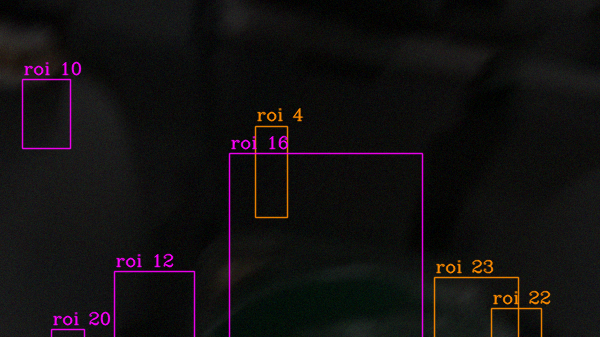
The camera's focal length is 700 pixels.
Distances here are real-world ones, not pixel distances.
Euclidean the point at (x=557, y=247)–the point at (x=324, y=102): 0.129m
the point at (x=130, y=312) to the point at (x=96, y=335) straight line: 0.016m
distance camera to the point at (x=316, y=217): 0.303m
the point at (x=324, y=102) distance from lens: 0.330m
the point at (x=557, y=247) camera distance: 0.334m
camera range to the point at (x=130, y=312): 0.262m
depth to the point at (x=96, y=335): 0.254m
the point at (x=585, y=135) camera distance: 0.134m
